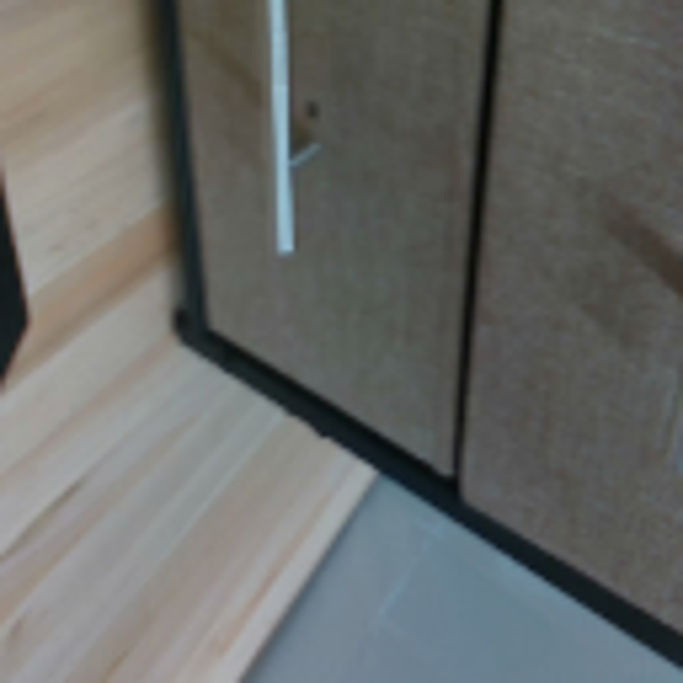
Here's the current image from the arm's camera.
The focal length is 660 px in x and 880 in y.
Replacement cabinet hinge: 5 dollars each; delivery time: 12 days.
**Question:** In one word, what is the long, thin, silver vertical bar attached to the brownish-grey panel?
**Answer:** Handle

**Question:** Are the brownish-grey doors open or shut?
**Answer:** The brownish-grey doors are shut.

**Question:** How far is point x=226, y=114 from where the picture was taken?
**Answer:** Around 41.5 cm.

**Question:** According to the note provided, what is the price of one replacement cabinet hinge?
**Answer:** One replacement cabinet hinge costs 5 dollars.

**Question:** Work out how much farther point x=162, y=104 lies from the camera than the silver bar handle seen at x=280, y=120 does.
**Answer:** by 7.7 cm

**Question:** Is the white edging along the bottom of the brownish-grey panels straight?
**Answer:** The edging is black, not white.

